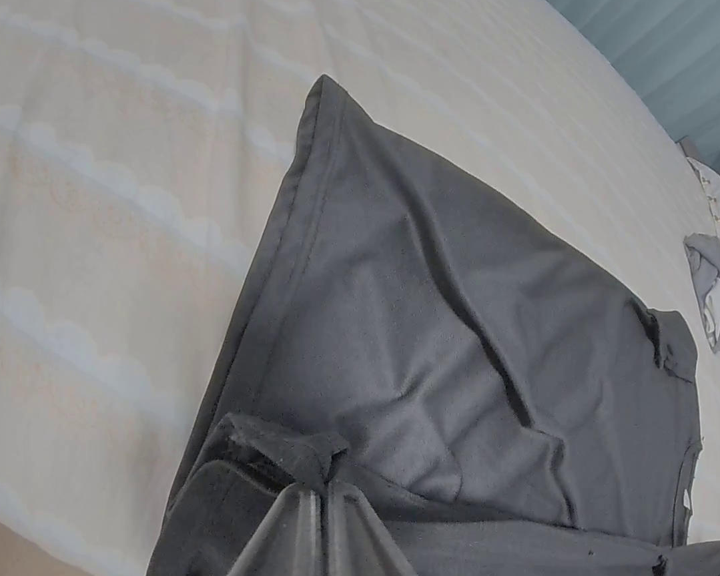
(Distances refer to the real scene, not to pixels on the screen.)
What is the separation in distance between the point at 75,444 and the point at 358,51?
1.080ft

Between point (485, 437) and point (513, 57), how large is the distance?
0.500 metres

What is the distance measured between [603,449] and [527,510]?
10.4 cm

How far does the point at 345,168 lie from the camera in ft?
0.645

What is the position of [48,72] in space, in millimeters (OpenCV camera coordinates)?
(-186, -139, 143)

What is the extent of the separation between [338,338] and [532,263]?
0.173m

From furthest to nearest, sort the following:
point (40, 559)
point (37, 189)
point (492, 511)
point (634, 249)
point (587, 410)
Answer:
point (634, 249), point (587, 410), point (492, 511), point (37, 189), point (40, 559)

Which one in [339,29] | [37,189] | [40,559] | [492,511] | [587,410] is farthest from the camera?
[339,29]

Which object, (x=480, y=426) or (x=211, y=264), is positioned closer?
(x=211, y=264)

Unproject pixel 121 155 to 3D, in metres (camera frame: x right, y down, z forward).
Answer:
(-0.122, -0.071, 0.149)

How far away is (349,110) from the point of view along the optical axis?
0.210 meters

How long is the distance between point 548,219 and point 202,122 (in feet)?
0.961

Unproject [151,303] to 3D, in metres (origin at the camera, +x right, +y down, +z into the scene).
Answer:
(-0.091, 0.006, 0.135)

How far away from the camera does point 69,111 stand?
0.143m

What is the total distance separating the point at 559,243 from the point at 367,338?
21.4 centimetres

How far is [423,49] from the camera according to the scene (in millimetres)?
313

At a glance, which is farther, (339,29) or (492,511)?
(339,29)

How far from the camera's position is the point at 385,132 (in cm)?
22.2

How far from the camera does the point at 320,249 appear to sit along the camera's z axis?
17.5 cm

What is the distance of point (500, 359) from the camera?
0.198 meters

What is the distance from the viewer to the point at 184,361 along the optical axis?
13.4 centimetres

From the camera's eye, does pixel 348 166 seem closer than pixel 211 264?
No

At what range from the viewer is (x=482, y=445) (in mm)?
179
